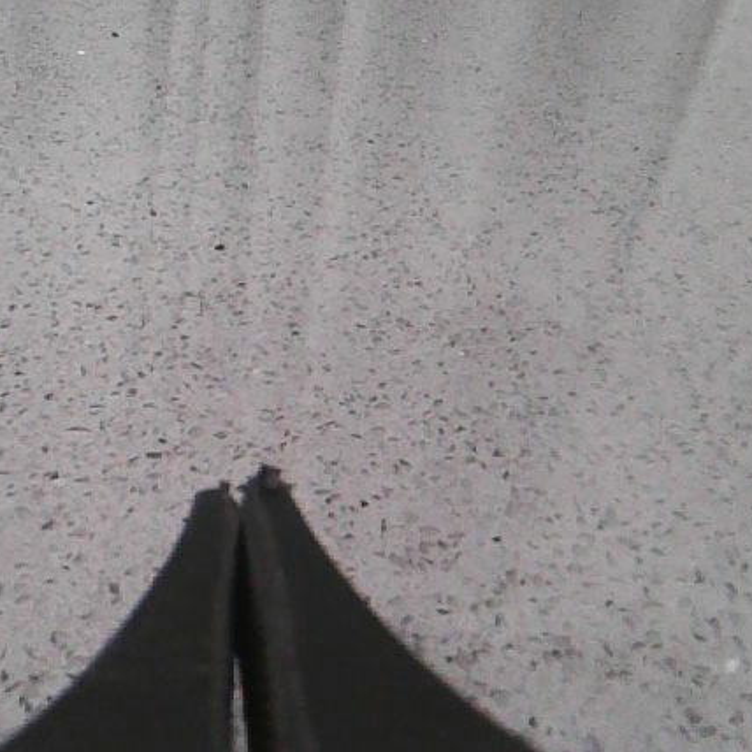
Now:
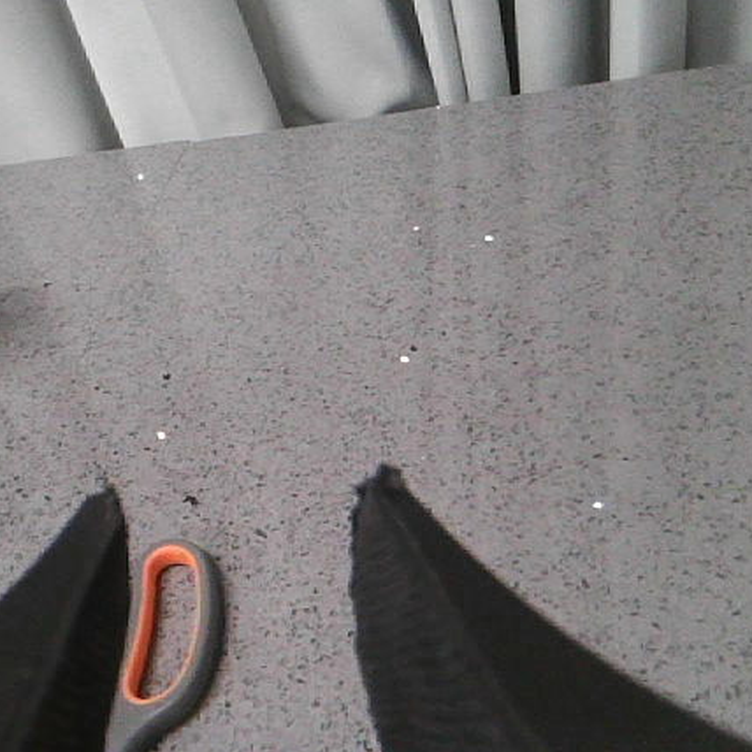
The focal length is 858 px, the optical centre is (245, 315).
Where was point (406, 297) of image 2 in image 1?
[118, 4]
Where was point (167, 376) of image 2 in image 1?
out of view
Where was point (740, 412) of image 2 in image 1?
[416, 97]
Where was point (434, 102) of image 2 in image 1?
out of view
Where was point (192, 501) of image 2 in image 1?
out of view
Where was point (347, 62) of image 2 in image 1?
out of view
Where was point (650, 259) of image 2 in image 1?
[361, 8]
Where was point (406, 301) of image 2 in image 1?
[117, 7]
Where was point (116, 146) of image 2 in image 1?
out of view
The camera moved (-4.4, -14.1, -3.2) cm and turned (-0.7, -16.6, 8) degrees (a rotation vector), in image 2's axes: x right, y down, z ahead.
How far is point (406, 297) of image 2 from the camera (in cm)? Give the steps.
Same point in image 1: (118, 4)
Lens distortion: small
Without the rotation = (118, 4) rotated by (0.7, 16.6, -8) degrees = (325, -2)
Shift in y = -2 - 297 = -299 px
Pixels from centre = -2 - 315 = -317 px
Depth = (focal length × move down - pixels from centre × move ahead) / shift = (858 × (-14.1) - (-317) × (-3.2)) / (-299) = (-12097.8 - 1014.4) / (-299) = -13112.2 / (-299) = 43.9 cm
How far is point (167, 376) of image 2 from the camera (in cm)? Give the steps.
Same point in image 1: out of view, so can't triangulate
Estimated depth ≈ 44.0 cm
